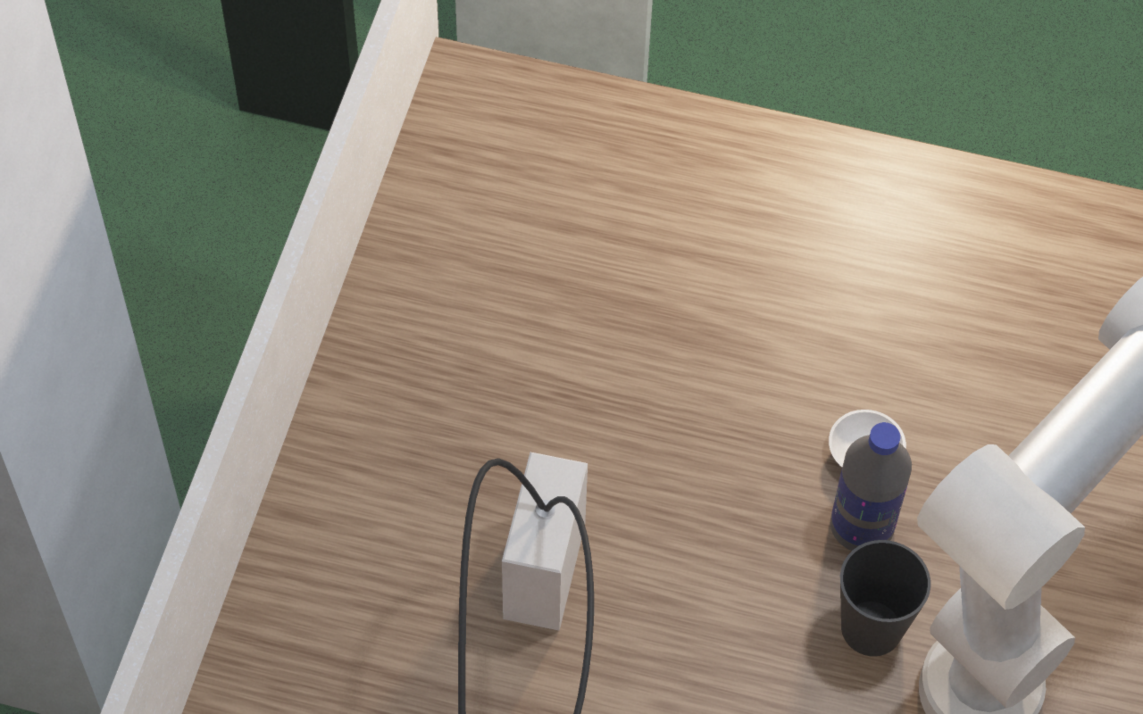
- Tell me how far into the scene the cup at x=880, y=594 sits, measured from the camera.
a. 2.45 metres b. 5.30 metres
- a
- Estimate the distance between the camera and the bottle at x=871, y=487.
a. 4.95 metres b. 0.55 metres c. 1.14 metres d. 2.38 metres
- d
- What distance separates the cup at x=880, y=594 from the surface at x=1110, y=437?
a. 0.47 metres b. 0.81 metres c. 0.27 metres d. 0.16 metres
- a
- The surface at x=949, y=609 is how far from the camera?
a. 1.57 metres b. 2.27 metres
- b
